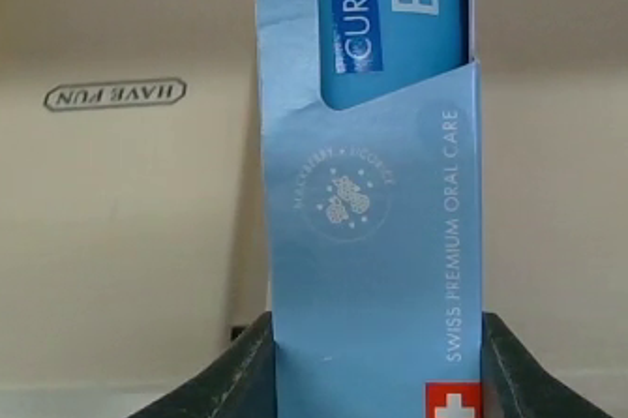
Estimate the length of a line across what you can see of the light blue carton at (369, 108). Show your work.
Physical size ≈ 3.6 cm
Edges: (262, 113), (479, 104)
Size in the image = √((479 - 262)² + (113 - 104)²) = 217 px
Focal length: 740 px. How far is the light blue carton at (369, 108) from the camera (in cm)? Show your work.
Distance = focal length · physical size / size in the image = 740 · 3.6 / 217 = 12.3 cm
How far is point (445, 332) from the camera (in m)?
0.13
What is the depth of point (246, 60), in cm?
21.7
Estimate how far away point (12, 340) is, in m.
0.17
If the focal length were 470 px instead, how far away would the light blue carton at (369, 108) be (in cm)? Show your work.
Distance = focal length · physical size / size in the image = 470 · 3.6 / 217 = 7.8 cm
